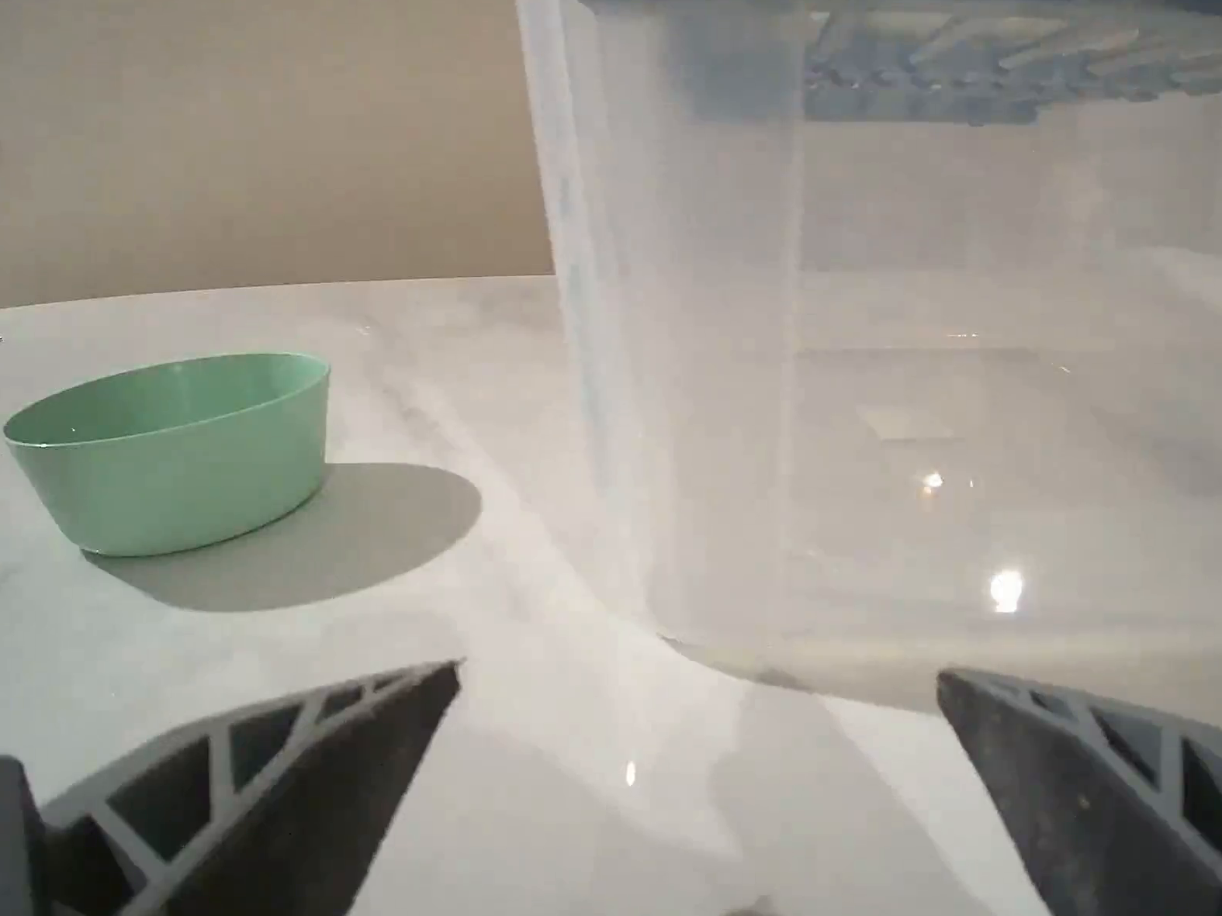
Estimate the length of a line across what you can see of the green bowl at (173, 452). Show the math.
Real size: about 9.9 cm
Edges: (30, 481), (326, 432)
Size in the image = sqrt((326 - 30)^2 + (481 - 432)^2) = 300 px
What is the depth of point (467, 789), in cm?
14.7
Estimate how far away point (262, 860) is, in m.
0.066
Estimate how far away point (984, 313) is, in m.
0.150
